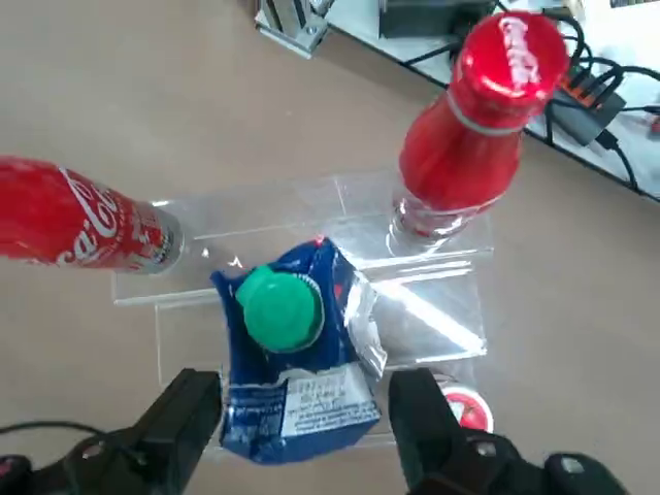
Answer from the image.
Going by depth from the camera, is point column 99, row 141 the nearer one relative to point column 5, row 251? no
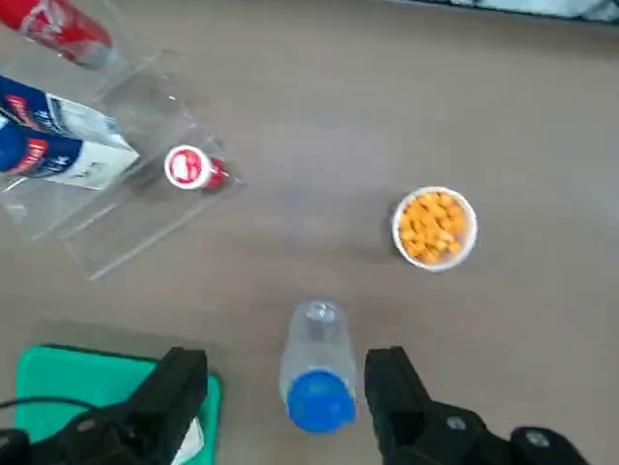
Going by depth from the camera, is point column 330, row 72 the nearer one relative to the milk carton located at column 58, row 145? no
